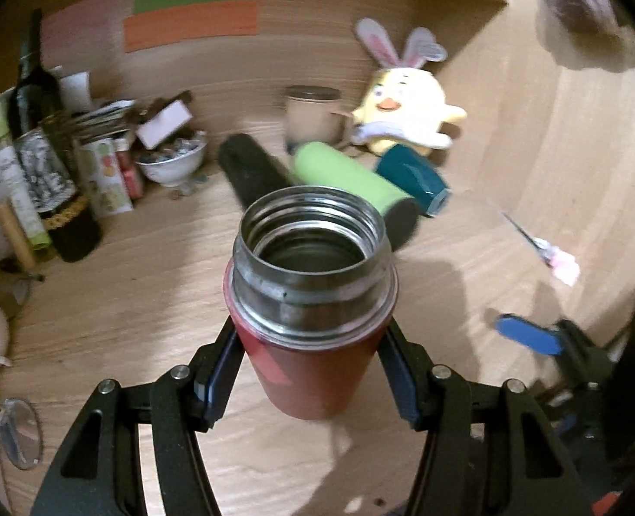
how far past the red cup at x=309, y=354 is the spot at pixel x=192, y=287, depth-wise
Roughly 0.143 m farther from the camera.
Does the spot at pixel x=117, y=104 appear closer to the camera than the spot at pixel x=483, y=81 in this picture? True or false?
True.
Which of the spot at pixel x=322, y=260 and the spot at pixel x=491, y=400 is at the front, depth-wise?
The spot at pixel x=491, y=400 is closer to the camera.
depth from camera for the spot at pixel x=366, y=404
Its depth is about 0.155 m.
